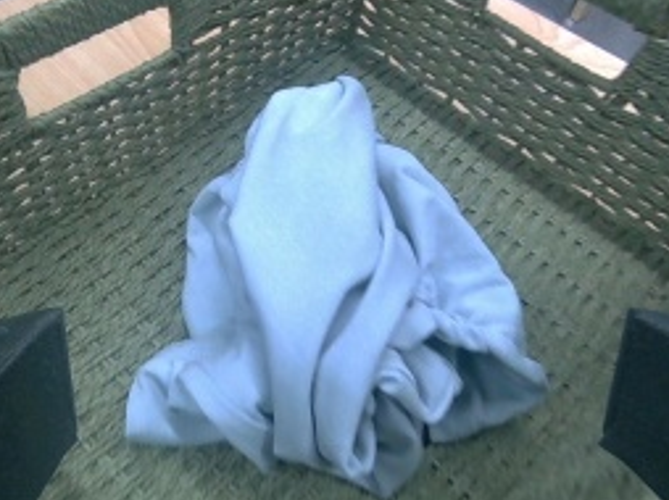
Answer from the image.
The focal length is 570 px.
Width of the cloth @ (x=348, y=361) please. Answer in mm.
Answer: About 160 millimeters
